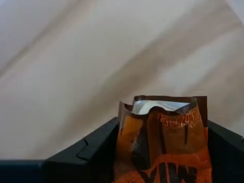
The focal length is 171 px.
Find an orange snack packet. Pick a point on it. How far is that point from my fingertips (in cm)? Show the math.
Where the fingertips would meet: at (157, 123), depth ≈ 11.0 cm
Orange snack packet: at (162, 147), depth ≈ 7.8 cm
Ahead = object depth − fingertip depth = 7.8 − 11.0 = -3.2 cm
Right of the fingertips ≈ -0.1 cm
Down from the fingertips ≈ 0.6 cm
Total distance = √(ahead² + right² + down²) = √((-3.2)² + (-0.1)² + 0.6²) = 3.3 cm
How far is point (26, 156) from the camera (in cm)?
13.3
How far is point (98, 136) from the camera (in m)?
0.08
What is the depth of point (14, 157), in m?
0.13
